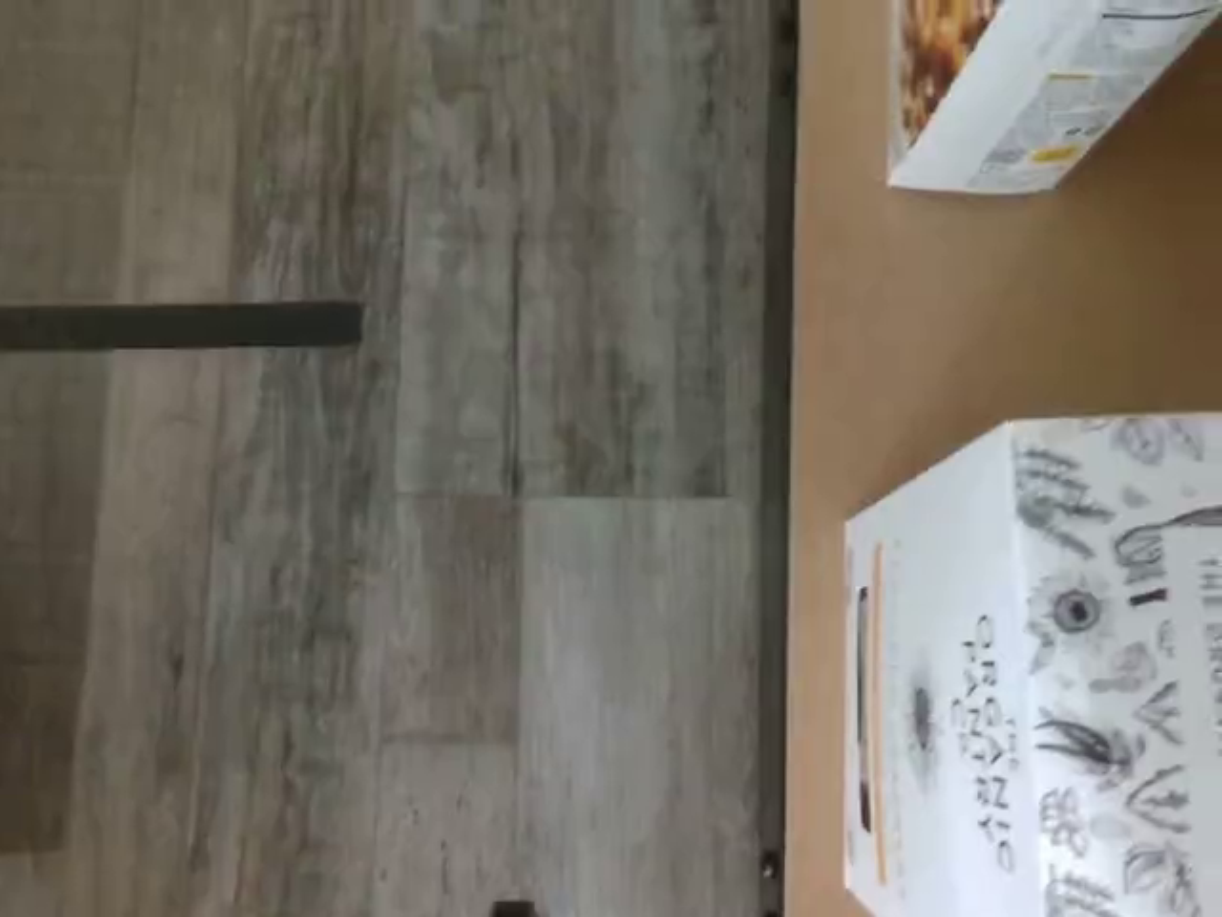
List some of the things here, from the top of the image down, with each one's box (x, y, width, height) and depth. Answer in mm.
1. white food box: [888, 0, 334, 193]; 334 mm
2. white food box: [844, 415, 378, 502]; 207 mm

